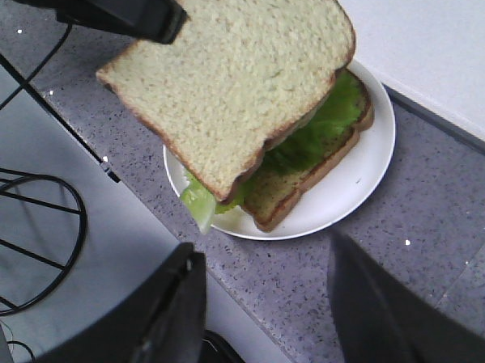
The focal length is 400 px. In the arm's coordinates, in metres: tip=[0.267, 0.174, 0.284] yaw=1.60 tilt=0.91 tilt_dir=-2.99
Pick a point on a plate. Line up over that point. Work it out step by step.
Plate: at (341, 192)
Spot straight below the gripper: (310, 340)
Offset right in the image: about 0.032 m
Offset up in the image: about 0.098 m
Image right, in the arm's axes = (cos(yaw), sin(yaw)) = (cos(1.60), sin(1.60)) = (-0.029, 1.000)
Image up, in the arm's axes = (-sin(yaw), cos(yaw)) = (-1.000, -0.029)
Move = offset right * image right + offset up * image up = 0.032 * (-0.029, 1.000) + 0.098 * (-1.000, -0.029) = (-0.099, 0.029) m
New position = tip + move = (0.267, 0.174) + (-0.099, 0.029) = (0.168, 0.203) m
Length of the move = sqrt((-0.099)^2 + 0.029^2) = 0.103 m
Lined up before moving (within 0.02 m)? 0.103 >= 0.02, so no
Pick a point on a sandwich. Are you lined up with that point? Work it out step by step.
Sandwich: at (253, 96)
Spot straight below the gripper: (310, 340)
Offset right in the image: about -0.017 m
Offset up in the image: about 0.130 m
Image right, in the arm's axes = (cos(yaw), sin(yaw)) = (cos(1.60), sin(1.60)) = (-0.029, 1.000)
Image up, in the arm's axes = (-sin(yaw), cos(yaw)) = (-1.000, -0.029)
Move = offset right * image right + offset up * image up = -0.017 * (-0.029, 1.000) + 0.130 * (-1.000, -0.029) = (-0.130, -0.021) m
New position = tip + move = (0.267, 0.174) + (-0.130, -0.021) = (0.137, 0.153) m
Length of the move = sqrt((-0.130)^2 + (-0.021)^2) = 0.132 m
Lined up (within 0.02 m)? 0.132 >= 0.02, so no
